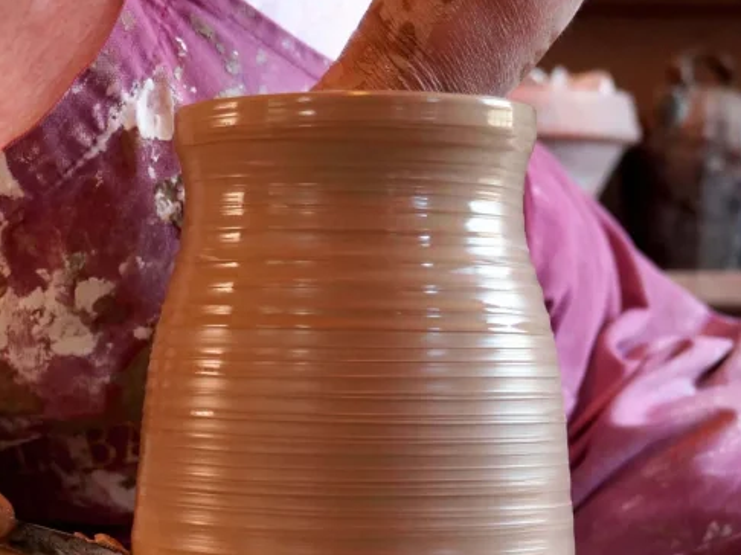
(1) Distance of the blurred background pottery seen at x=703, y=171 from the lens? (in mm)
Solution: 2421 mm
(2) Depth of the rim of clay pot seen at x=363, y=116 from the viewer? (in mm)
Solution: 808 mm
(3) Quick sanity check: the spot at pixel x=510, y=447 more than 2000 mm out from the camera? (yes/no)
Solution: no
